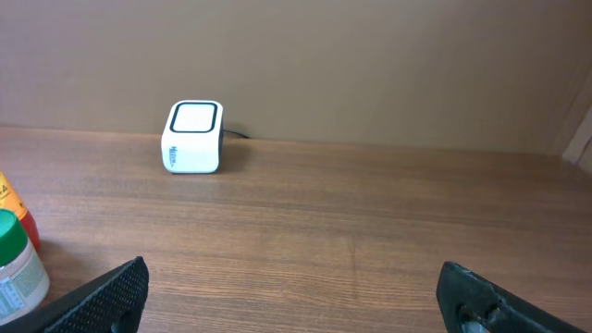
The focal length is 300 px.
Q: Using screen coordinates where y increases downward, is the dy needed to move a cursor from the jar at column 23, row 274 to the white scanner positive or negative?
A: Negative
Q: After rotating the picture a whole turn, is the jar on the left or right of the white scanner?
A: Left
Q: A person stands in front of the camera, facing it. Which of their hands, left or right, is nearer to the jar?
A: Right
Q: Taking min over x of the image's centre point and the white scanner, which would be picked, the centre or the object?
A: The object
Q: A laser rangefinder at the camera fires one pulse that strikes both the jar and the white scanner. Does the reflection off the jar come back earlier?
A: Yes
